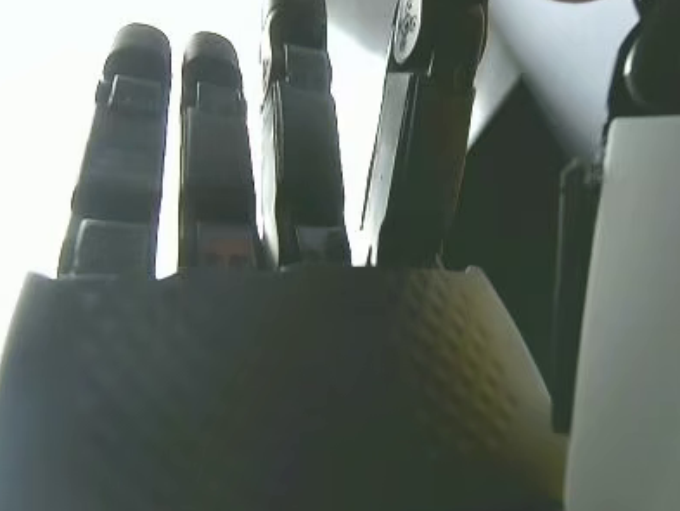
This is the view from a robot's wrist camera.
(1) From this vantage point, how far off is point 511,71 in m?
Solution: 0.561 m
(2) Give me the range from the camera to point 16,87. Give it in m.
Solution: 0.340 m
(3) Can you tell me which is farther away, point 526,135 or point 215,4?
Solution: point 526,135
